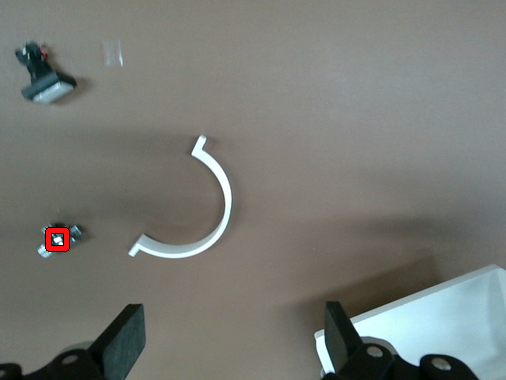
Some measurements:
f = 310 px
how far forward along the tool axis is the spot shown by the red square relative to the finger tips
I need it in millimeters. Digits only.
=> 250
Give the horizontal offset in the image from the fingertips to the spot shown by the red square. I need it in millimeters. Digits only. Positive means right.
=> -261
